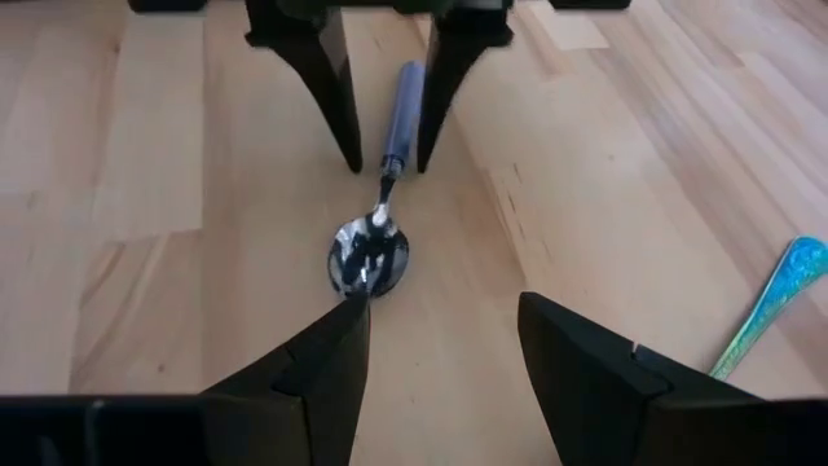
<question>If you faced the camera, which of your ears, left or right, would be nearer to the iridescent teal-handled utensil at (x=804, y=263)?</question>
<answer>left</answer>
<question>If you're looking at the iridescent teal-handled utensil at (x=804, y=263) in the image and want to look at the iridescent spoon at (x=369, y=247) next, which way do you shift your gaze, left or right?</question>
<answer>left</answer>
